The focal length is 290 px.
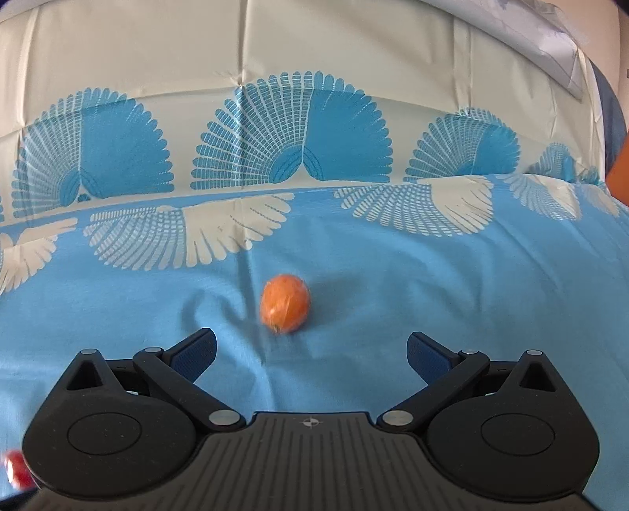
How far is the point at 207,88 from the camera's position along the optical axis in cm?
29.6

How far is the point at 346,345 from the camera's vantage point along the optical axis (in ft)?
0.642

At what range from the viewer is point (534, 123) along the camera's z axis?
420mm

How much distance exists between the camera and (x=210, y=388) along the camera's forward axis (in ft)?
0.545

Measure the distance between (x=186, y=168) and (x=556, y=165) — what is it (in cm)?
73.8

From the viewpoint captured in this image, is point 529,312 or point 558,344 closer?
point 558,344

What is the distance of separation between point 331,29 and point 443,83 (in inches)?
7.48

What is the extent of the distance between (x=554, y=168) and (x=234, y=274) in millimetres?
696

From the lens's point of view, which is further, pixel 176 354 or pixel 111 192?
pixel 111 192

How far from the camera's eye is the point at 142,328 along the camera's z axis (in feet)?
0.646

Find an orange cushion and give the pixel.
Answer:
(619, 173)

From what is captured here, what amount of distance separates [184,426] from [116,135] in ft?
1.229

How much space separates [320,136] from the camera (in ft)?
1.184

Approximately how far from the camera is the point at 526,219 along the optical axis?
34.7 centimetres

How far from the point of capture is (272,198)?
0.348 meters

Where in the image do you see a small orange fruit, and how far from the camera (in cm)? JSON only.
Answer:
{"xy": [286, 304], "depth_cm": 19.4}

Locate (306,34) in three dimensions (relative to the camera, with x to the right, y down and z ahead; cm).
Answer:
(-0.8, -29.1, 29.1)

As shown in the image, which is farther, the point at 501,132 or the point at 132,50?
the point at 501,132

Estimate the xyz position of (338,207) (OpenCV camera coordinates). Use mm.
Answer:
(30, -64, 337)
